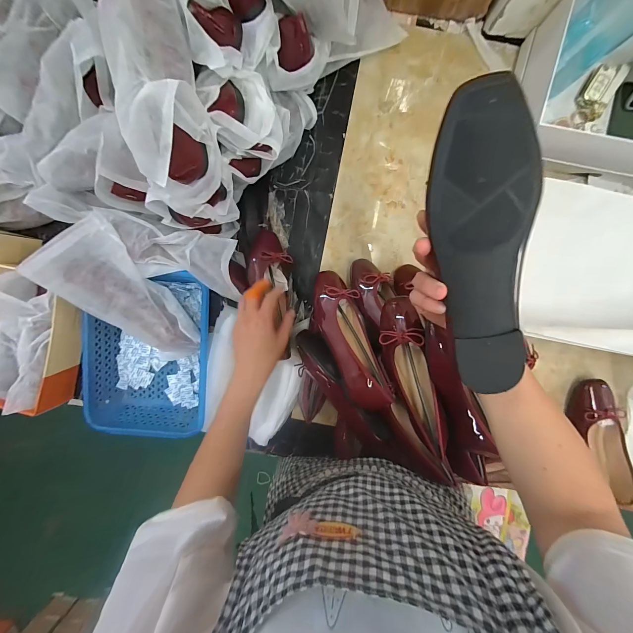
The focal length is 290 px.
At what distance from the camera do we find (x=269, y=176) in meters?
0.576

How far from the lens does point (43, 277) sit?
44.7cm

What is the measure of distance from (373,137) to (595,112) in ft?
1.314

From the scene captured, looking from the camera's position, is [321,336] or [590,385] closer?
[321,336]

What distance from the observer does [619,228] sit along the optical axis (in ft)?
1.589

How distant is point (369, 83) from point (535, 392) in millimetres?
588

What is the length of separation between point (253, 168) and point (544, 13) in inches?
20.17

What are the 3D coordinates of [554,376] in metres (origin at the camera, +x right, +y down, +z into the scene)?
(0.502, 0.127, 0.604)

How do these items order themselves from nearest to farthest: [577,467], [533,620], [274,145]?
1. [533,620]
2. [577,467]
3. [274,145]

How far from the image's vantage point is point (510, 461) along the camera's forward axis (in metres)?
0.319

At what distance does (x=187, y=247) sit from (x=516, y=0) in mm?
662

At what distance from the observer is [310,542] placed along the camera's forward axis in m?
0.235

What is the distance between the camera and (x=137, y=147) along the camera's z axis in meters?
0.349

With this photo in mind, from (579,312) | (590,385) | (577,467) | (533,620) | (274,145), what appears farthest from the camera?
(590,385)

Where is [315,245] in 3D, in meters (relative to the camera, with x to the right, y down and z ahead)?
(-0.002, -0.147, 0.599)

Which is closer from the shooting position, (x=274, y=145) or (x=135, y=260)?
(x=274, y=145)

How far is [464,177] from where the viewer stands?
21.0 centimetres

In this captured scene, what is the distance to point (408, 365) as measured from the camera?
0.471 metres

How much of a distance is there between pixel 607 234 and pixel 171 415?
894mm

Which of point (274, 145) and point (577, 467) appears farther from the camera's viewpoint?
point (274, 145)

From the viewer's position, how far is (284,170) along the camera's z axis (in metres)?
0.571

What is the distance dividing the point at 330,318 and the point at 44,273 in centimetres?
45.6

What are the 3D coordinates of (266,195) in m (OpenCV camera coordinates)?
(-0.103, -0.248, 0.591)
